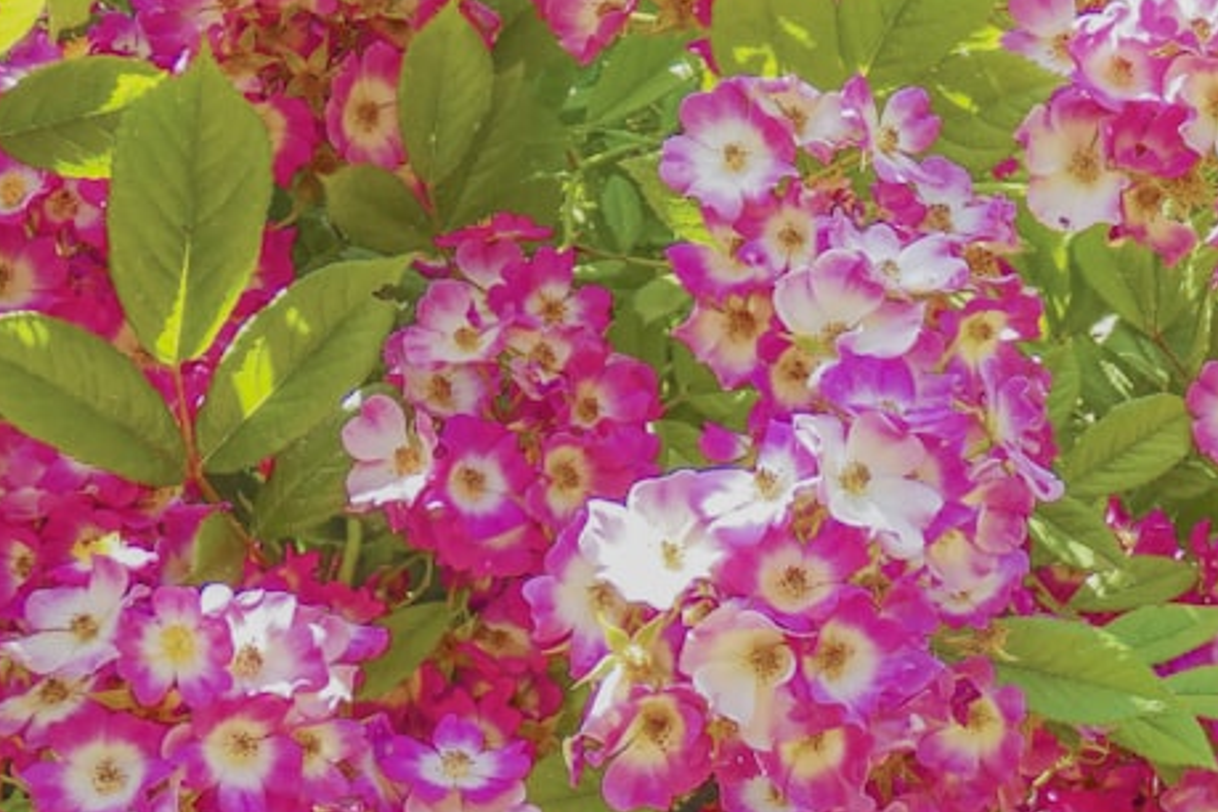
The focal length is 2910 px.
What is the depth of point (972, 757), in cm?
58.2
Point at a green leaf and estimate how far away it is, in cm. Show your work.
Pixel: (187, 208)
Endpoints: (171, 364), (205, 59)
Apparent size = √((205 − 171)² + (364 − 59)²) = 307 px
Actual size ≈ 6.0 cm
Distance = focal length × actual size ÷ apparent size = 2910 × 6.0 ÷ 307 = 56.9 cm
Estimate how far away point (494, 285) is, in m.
0.614
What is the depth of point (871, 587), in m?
0.551
